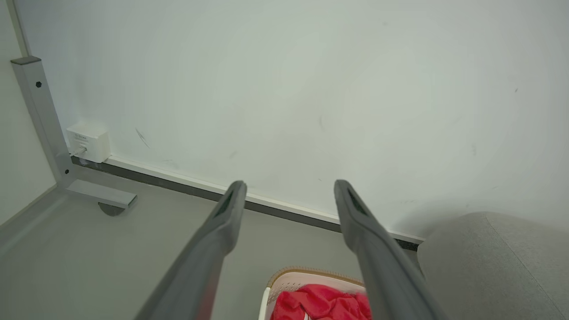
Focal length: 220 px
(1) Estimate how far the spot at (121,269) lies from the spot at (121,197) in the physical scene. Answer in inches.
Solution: about 7.1 in
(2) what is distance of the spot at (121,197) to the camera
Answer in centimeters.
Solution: about 56.7 cm
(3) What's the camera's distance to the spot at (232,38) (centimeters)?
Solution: about 47.5 cm
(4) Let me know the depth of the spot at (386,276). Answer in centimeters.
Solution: about 6.4 cm
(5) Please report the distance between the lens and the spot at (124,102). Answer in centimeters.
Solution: about 57.4 cm
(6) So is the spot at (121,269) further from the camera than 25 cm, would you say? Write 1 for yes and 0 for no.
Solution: 1
